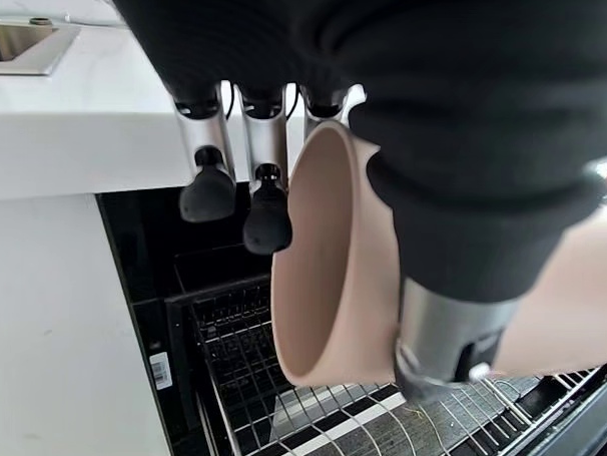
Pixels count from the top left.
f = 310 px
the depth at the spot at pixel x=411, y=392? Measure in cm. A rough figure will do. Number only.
9
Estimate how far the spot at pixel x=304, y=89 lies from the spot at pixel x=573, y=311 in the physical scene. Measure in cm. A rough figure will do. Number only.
12
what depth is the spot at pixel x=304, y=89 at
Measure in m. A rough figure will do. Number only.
0.12
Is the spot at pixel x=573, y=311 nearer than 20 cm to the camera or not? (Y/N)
Y
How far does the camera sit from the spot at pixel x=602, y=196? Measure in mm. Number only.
52
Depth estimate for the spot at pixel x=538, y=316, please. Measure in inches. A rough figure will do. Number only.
4
